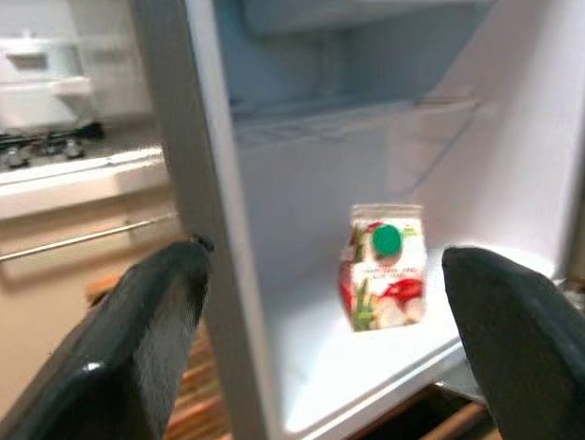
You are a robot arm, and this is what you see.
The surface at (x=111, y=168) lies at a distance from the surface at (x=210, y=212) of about eighteen inches.
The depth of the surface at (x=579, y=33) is fourteen inches.
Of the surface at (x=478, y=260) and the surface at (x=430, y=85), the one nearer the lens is the surface at (x=478, y=260).
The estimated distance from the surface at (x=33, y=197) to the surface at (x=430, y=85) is twenty-two inches.
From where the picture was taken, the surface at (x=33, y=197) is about twenty-one inches away.
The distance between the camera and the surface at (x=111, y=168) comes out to twenty-three inches.
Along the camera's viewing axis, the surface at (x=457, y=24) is seventeen inches out.
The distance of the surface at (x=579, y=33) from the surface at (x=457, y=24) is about five inches.
